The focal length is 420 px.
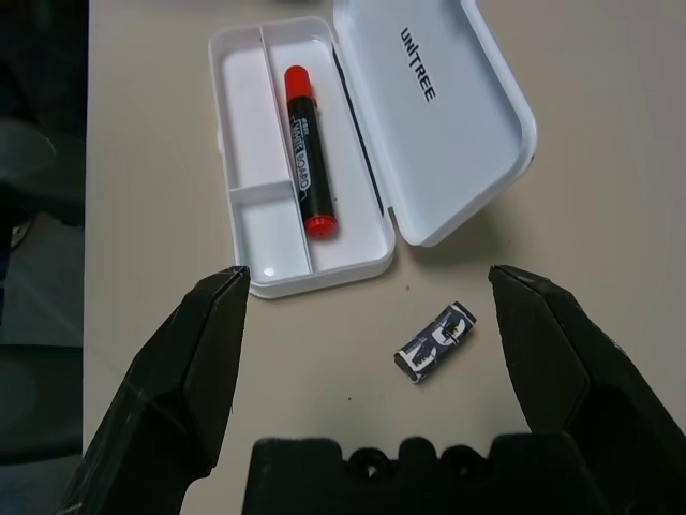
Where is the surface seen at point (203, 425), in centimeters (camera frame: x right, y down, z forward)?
(-2.7, 3.3, 8.4)

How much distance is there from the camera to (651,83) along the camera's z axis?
0.953ft

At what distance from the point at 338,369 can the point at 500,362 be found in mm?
81

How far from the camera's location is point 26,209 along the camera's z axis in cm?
42.0

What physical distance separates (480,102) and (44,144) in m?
0.425

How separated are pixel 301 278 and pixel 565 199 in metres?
0.165

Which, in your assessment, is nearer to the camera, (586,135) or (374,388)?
(374,388)

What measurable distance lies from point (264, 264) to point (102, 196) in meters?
0.107

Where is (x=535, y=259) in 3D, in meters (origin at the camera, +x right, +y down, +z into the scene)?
(0.111, 0.001, 0.236)

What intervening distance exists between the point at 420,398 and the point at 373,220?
98mm

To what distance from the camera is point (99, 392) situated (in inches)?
7.97

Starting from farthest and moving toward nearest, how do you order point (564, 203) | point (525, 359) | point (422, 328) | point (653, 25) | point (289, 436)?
point (653, 25) → point (564, 203) → point (422, 328) → point (289, 436) → point (525, 359)

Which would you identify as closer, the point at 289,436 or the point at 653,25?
the point at 289,436

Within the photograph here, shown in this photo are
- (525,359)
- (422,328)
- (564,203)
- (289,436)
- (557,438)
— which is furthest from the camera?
(564,203)

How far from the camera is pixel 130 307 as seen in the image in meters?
0.220

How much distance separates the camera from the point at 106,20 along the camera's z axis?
310 millimetres

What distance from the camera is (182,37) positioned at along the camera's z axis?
306 mm

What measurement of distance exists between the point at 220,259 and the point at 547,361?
0.181 meters

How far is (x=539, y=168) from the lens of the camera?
0.261m

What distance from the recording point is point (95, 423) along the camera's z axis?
0.197 m

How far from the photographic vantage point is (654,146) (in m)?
0.267

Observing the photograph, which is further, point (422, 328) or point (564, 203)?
point (564, 203)

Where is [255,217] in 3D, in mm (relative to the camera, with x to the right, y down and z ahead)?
(-46, -23, 241)
